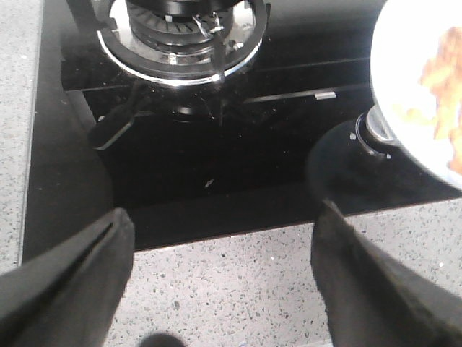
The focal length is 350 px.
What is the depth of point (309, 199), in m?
0.295
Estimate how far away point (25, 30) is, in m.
0.379
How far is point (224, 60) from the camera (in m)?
0.329
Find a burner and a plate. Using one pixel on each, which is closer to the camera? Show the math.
Burner: at (170, 50), depth: about 34.8 cm
Plate: at (411, 25), depth: about 26.2 cm
Comparison: 26.2 < 34.8
Closer to the camera: plate
